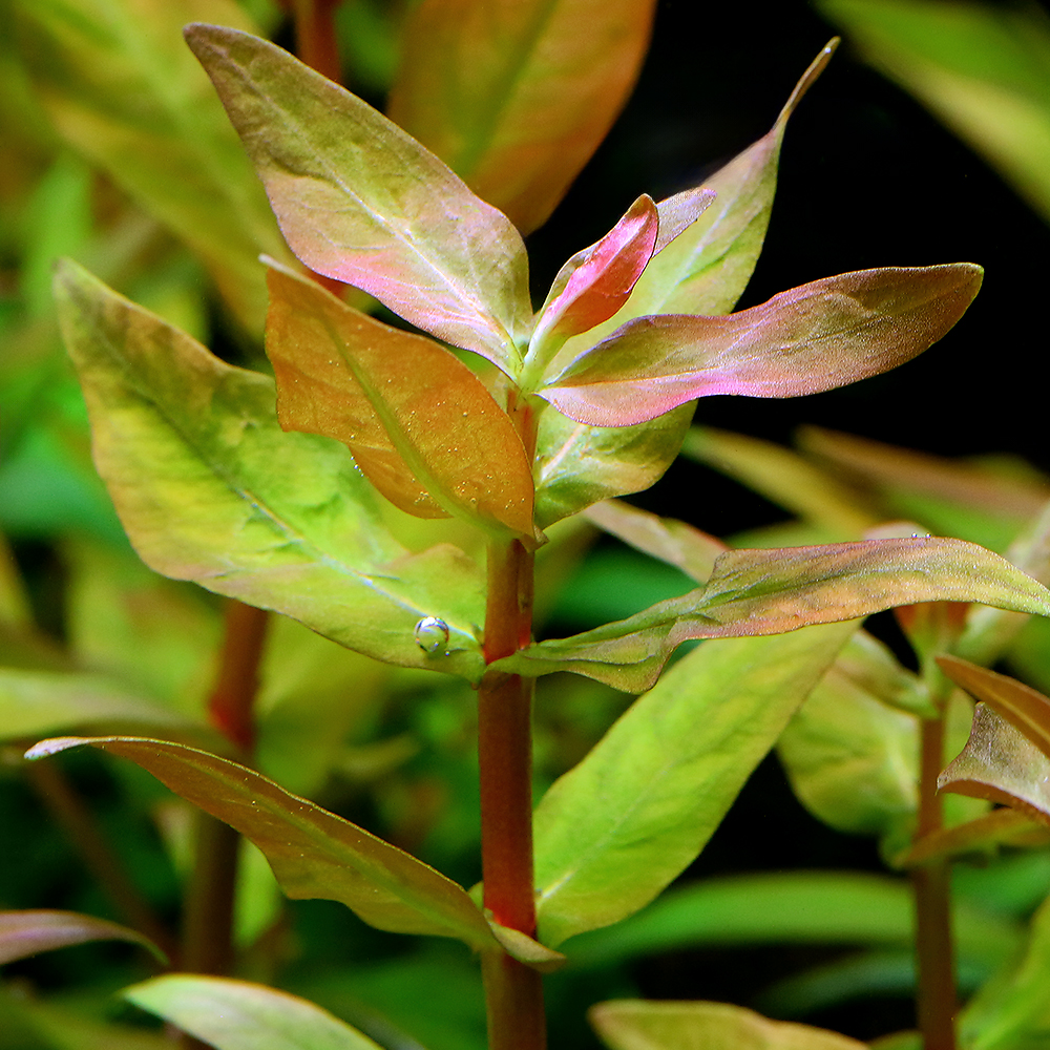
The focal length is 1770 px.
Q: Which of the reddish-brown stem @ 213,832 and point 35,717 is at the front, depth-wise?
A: Point 35,717.
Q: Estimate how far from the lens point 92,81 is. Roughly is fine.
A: 16 centimeters.
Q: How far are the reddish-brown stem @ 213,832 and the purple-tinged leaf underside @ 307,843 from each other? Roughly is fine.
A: 6 centimeters.
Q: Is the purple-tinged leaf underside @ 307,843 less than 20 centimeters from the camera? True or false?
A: True.
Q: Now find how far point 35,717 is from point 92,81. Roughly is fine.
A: 6 centimeters.
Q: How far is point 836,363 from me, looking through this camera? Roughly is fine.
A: 10 centimeters.
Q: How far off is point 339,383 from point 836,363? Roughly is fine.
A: 3 centimeters.
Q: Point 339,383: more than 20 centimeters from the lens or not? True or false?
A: False.
